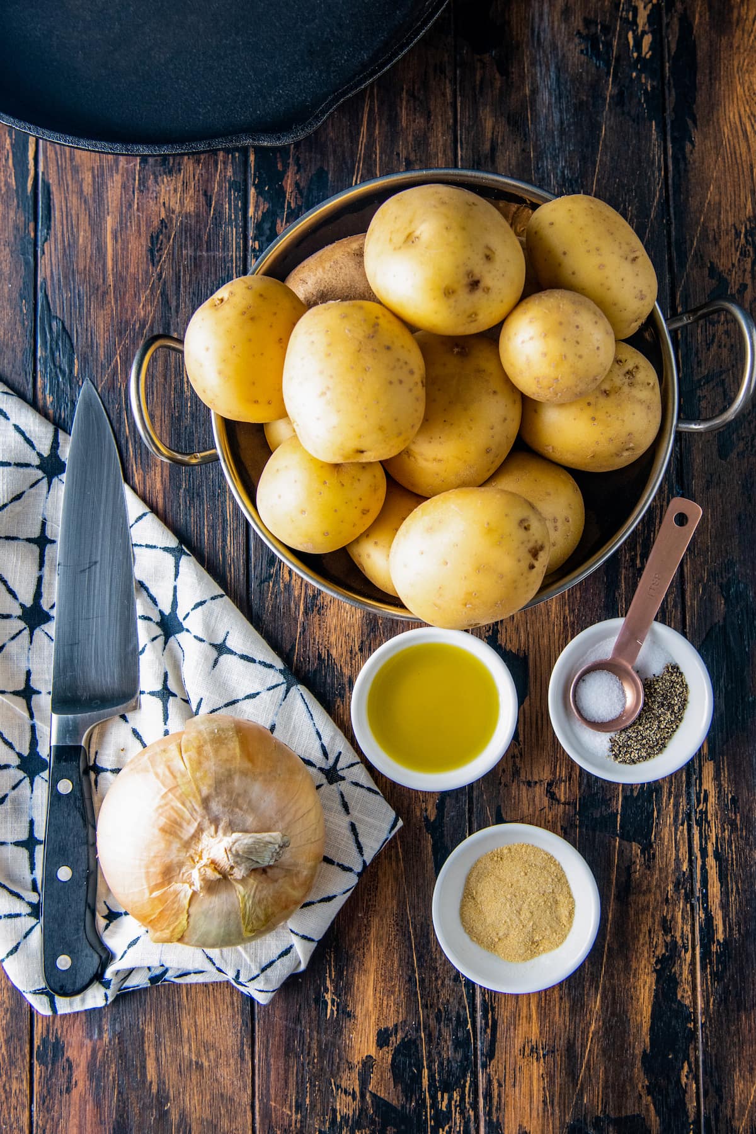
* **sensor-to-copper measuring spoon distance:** 51 centimeters
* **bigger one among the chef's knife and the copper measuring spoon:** the chef's knife
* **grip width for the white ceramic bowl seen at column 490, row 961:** 8 centimeters
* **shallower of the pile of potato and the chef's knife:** the pile of potato
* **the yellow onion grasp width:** 10 centimeters
